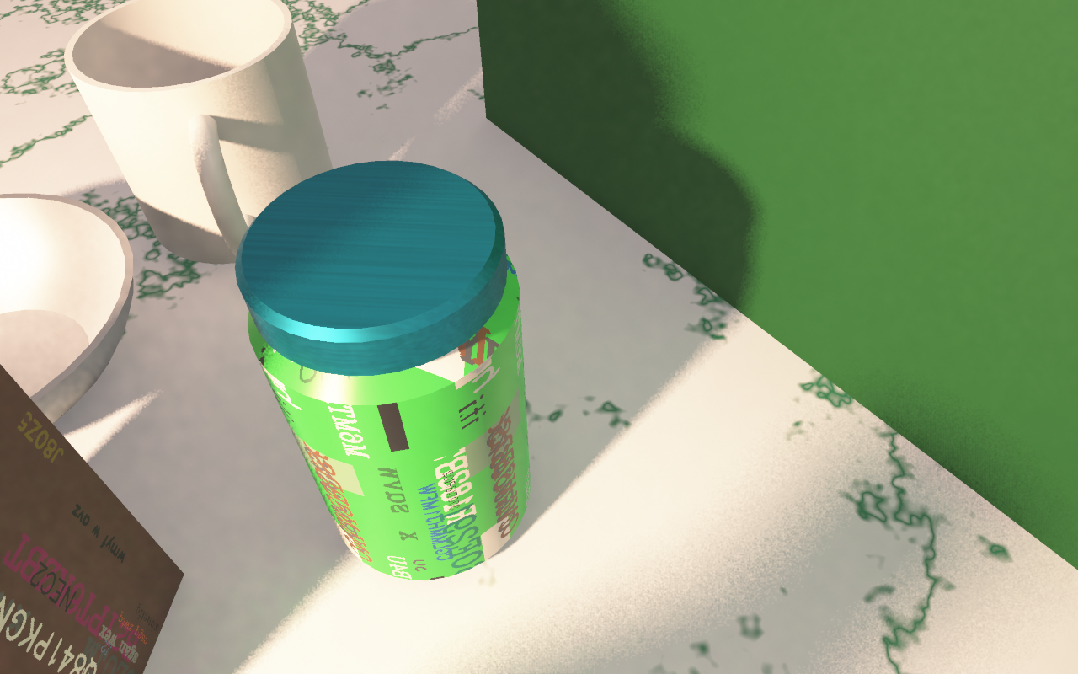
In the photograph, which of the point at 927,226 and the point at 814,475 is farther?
the point at 814,475

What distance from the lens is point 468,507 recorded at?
0.692 feet

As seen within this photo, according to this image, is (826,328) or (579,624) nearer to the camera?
(579,624)

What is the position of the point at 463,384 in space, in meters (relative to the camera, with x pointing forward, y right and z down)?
(0.173, -0.017, 0.011)

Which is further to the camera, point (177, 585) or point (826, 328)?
point (826, 328)

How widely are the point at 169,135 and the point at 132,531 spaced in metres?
0.15

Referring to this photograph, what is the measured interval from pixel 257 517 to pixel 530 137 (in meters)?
0.23

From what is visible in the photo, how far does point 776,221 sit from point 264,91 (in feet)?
0.67

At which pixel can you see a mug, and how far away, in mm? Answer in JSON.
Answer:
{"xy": [226, 106], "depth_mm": 290}

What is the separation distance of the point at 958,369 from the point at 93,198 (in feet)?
1.27

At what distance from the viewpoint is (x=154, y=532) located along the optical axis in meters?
0.26

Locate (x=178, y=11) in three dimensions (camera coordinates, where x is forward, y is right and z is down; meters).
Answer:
(0.338, -0.161, -0.145)

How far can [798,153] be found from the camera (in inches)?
9.86

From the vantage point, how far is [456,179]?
187mm

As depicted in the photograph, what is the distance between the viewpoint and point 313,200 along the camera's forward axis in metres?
0.18

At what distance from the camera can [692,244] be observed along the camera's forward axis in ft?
1.05

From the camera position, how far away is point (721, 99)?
26.7cm

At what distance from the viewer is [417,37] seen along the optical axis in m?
0.48
